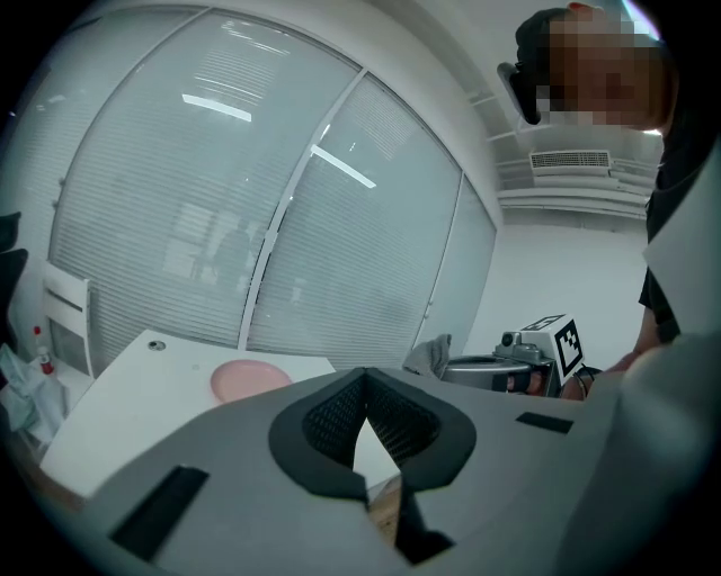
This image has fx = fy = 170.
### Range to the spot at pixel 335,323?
In this image, the depth of the spot at pixel 335,323 is roughly 32 in.

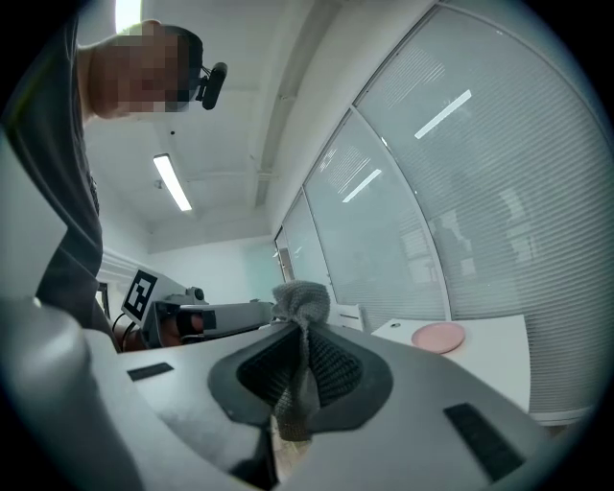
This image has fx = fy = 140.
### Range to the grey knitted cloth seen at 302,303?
In this image, the depth of the grey knitted cloth seen at 302,303 is roughly 4 in.

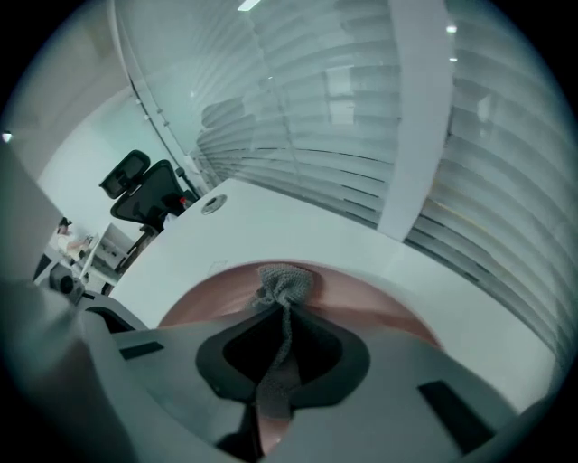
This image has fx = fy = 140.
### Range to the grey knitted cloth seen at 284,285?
In this image, the depth of the grey knitted cloth seen at 284,285 is roughly 4 in.

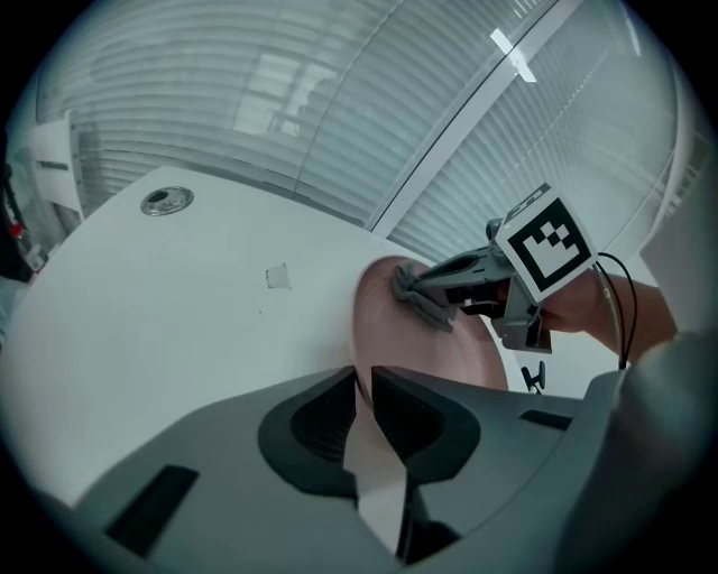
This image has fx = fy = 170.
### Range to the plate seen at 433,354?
In this image, the depth of the plate seen at 433,354 is roughly 7 in.

